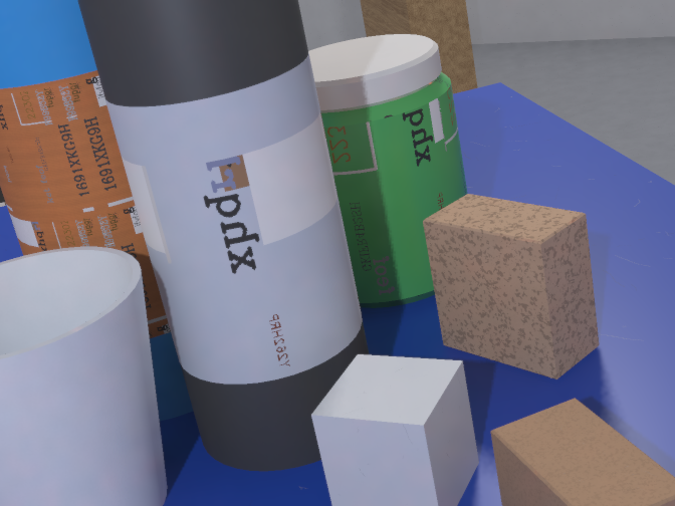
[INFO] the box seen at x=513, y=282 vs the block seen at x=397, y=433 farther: the box
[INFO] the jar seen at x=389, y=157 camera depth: 488 mm
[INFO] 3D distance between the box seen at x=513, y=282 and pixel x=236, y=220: 123 mm
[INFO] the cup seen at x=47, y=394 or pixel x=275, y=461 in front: the cup seen at x=47, y=394
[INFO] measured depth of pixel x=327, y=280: 398 mm
